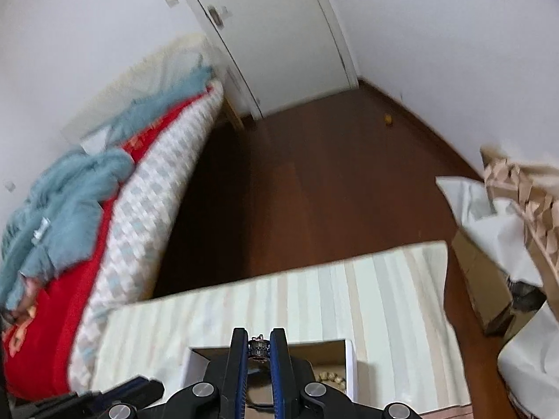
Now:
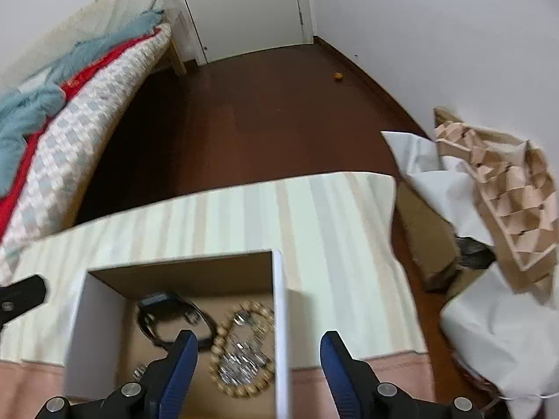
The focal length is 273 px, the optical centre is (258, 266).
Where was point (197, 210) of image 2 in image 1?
[279, 289]
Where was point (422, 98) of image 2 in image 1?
[468, 135]
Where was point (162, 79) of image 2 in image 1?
[221, 133]
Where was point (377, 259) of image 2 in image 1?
[429, 329]
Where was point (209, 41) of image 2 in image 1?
[260, 93]
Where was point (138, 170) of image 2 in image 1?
[209, 229]
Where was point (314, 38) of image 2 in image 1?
[359, 81]
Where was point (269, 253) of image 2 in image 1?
[343, 340]
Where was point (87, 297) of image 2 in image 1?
[191, 371]
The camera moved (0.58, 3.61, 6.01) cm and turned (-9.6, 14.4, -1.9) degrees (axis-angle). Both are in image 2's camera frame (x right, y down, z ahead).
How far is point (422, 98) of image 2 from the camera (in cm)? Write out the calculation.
Same point in image 1: (468, 135)
Lens distortion: too large to triangulate
Depth by eye: about 74.7 cm
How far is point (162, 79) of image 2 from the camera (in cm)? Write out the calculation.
Same point in image 1: (221, 133)
Lens distortion: too large to triangulate
Depth by eye: about 170.2 cm
